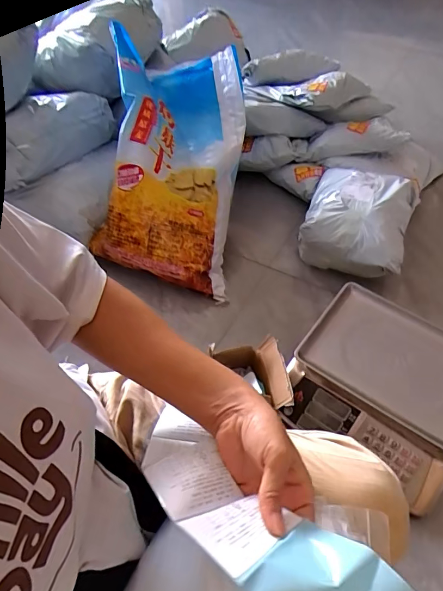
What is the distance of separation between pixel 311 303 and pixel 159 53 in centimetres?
102.7

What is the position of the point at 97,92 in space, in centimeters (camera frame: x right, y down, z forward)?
(-35.7, -58.4, 115.8)

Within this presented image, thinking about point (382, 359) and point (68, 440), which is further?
point (382, 359)

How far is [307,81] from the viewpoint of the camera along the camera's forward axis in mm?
1272

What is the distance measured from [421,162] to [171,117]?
2.454 ft

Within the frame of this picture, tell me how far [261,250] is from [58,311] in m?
0.84

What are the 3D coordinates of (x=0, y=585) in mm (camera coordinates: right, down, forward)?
(-131, 173, 239)

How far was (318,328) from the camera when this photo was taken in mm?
829

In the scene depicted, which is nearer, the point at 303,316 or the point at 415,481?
the point at 415,481

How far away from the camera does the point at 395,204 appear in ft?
3.19

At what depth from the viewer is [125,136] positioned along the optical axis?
929 mm

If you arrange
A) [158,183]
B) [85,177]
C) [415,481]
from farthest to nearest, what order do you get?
1. [85,177]
2. [158,183]
3. [415,481]

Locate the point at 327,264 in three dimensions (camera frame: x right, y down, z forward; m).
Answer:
(0.272, -0.079, 1.027)

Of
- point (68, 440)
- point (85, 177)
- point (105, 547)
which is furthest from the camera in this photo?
point (85, 177)

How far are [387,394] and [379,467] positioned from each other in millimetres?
398

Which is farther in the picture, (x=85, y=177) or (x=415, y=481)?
(x=85, y=177)

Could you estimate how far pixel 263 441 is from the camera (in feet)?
1.07

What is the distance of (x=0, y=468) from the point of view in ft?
0.77

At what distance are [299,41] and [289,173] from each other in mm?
1430

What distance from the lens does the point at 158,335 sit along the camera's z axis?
0.39 metres

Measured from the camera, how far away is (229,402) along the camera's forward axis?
1.200ft

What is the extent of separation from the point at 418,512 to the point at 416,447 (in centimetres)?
10.9

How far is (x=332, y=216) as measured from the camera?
967 millimetres
